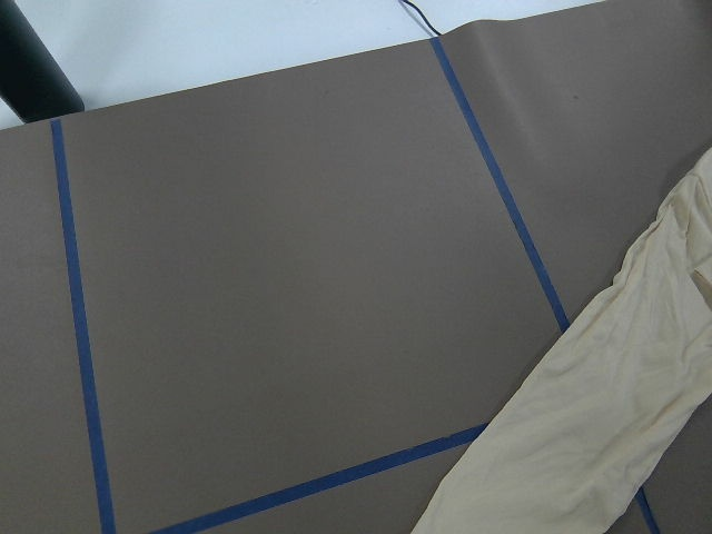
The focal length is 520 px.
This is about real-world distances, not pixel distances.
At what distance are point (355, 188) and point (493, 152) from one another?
0.143 metres

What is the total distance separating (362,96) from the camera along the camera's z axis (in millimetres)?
522

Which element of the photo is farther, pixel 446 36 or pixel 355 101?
pixel 446 36

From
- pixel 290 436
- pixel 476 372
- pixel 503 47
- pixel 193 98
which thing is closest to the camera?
pixel 290 436

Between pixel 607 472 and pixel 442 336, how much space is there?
0.545ft

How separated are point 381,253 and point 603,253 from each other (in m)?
0.207

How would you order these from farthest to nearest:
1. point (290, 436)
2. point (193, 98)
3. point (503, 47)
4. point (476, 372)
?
point (503, 47)
point (193, 98)
point (476, 372)
point (290, 436)

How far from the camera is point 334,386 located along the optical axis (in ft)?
1.377

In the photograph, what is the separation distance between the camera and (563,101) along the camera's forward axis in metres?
0.537

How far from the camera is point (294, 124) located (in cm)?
50.6

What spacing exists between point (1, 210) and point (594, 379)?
53.3 cm

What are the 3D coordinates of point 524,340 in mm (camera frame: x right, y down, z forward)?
(144, 61, 444)

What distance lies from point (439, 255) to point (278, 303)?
150 mm

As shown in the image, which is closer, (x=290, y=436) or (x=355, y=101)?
(x=290, y=436)

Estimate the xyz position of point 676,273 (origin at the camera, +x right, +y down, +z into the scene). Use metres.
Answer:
(0.294, 0.003, 0.474)

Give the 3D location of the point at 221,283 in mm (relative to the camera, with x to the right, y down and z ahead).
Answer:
(-116, 11, 444)

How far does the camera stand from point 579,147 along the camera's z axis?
0.518 metres

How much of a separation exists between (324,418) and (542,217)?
0.272m

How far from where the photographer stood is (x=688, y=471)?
41.4 cm

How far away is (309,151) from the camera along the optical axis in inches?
19.51

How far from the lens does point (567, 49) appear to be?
1.844 feet

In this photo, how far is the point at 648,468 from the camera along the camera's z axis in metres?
0.412
